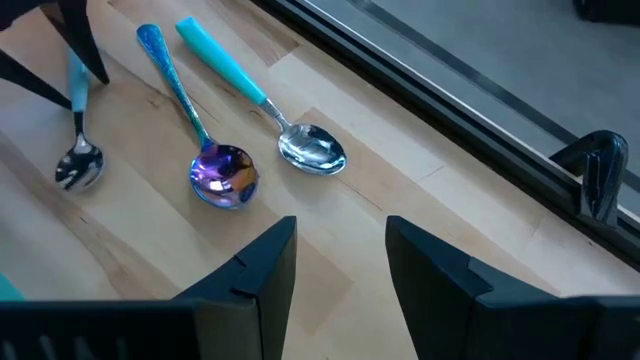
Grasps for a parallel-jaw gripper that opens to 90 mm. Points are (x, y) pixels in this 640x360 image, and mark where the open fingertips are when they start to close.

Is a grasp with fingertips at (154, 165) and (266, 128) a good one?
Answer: No

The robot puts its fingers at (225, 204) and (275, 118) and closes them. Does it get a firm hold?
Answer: No

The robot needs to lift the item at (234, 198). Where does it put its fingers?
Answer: [[180, 198], [269, 164]]

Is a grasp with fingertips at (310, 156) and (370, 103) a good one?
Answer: No

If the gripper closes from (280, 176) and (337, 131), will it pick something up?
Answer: Yes

